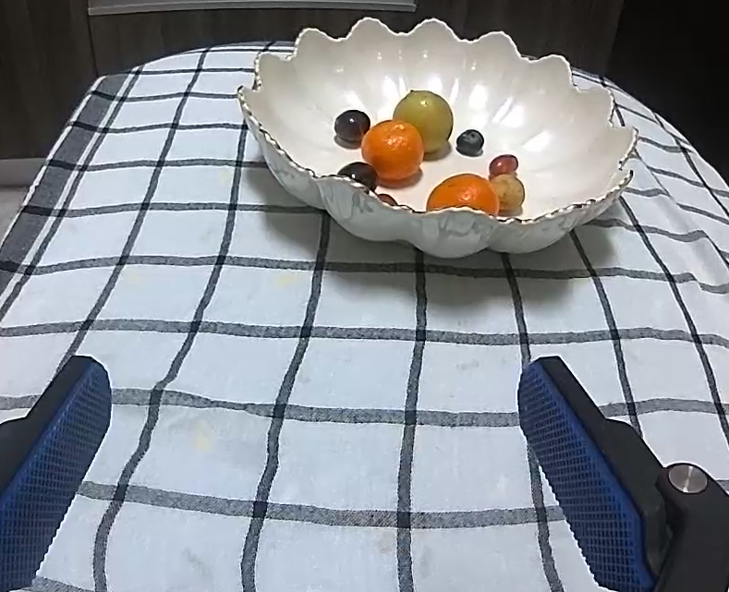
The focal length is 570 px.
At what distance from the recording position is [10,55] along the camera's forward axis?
833mm

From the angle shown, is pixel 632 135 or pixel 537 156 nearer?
pixel 632 135

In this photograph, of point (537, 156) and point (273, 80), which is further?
point (537, 156)

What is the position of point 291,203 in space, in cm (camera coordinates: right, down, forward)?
(-4.9, -6.2, 37.9)

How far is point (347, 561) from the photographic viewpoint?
21.9 cm

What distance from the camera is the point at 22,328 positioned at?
0.277m

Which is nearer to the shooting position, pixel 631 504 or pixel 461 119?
pixel 631 504

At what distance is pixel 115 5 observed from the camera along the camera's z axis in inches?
31.75

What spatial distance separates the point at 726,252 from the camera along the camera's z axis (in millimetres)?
368

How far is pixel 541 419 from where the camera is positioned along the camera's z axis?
0.106 metres

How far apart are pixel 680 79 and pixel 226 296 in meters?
0.818

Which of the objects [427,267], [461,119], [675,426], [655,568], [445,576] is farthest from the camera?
[461,119]

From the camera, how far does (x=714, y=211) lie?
0.404m

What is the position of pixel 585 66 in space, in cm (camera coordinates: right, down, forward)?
(45.1, -43.8, 100.4)

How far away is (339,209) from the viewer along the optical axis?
307 millimetres

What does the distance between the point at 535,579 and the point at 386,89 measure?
0.395 m

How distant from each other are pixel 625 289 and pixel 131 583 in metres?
0.323

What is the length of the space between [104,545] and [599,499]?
0.677 feet

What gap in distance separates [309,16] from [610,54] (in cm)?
59.9

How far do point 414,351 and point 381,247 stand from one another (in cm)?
8.4

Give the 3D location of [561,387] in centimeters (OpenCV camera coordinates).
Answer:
(3.7, 1.8, 10.2)

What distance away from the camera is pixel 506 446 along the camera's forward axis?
264 mm

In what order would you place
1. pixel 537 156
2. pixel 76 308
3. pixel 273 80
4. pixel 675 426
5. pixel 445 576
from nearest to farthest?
pixel 445 576 < pixel 675 426 < pixel 76 308 < pixel 273 80 < pixel 537 156
